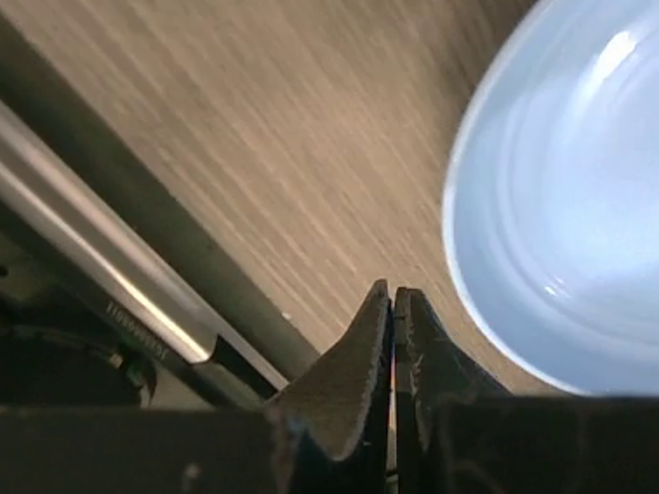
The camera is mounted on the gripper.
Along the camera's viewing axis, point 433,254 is 9.0in out.
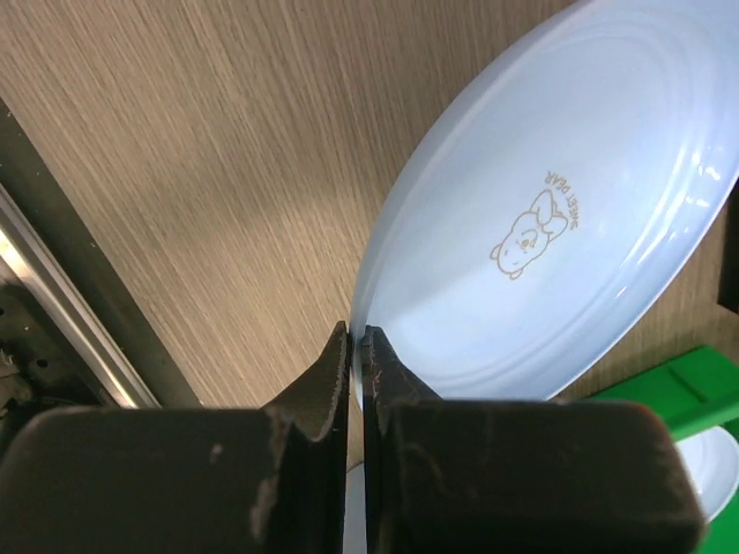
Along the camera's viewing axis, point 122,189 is 9.2in out.
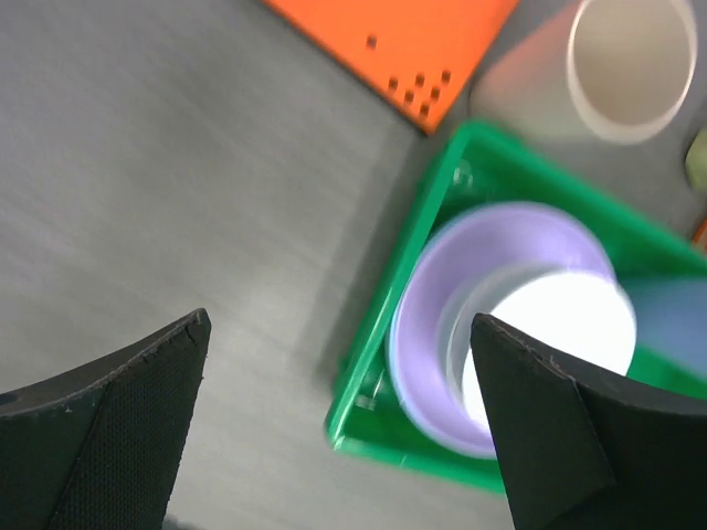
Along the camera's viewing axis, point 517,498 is 4.4in out.
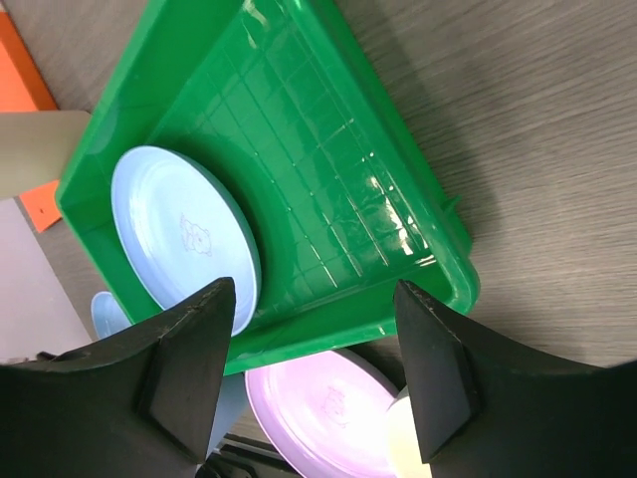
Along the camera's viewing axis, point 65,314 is 28.8in out.
